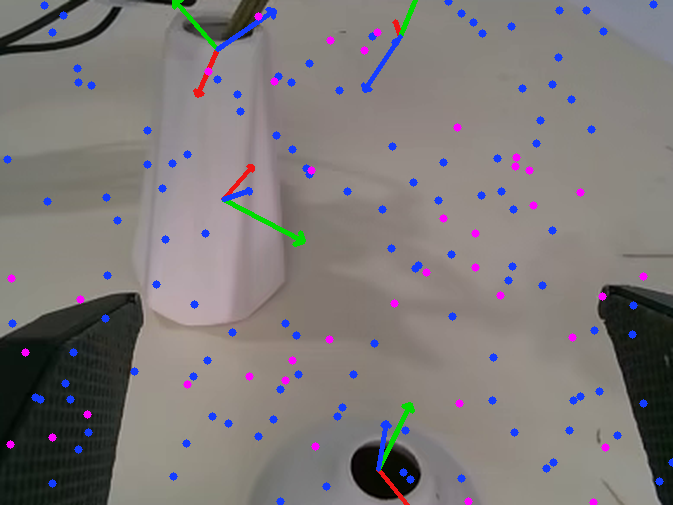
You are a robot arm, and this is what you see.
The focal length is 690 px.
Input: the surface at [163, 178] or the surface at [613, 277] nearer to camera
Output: The surface at [163, 178]
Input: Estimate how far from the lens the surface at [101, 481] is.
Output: Approximately 8.3 centimetres
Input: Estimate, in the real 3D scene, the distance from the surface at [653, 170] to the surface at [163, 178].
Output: Approximately 40.4 centimetres
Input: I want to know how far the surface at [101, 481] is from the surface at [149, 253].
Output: Approximately 23.9 centimetres
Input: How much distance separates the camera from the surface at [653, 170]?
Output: Approximately 53.5 centimetres
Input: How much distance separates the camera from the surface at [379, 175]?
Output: Approximately 46.6 centimetres
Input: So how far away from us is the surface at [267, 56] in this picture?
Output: Approximately 28.7 centimetres
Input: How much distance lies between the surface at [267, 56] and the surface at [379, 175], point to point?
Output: Approximately 19.1 centimetres
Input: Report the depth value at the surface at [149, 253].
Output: Approximately 31.3 centimetres
